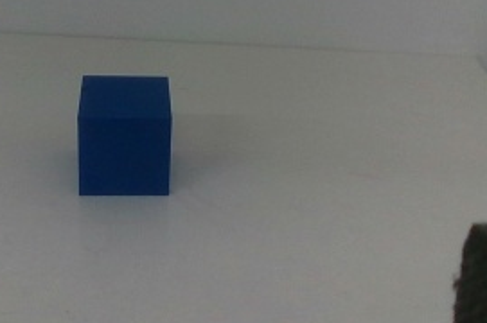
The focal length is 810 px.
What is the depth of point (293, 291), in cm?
38.5
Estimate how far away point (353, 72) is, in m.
0.626
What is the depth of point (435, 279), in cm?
39.9
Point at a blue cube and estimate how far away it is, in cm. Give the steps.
Pixel: (123, 135)
Edge pixels: (124, 76), (124, 194)
Apparent size = 194 - 76 = 118 px
Physical size ≈ 6.8 cm
Distance from the camera = focal length * physical size / apparent size = 810 * 6.8 / 118 = 46.7 cm
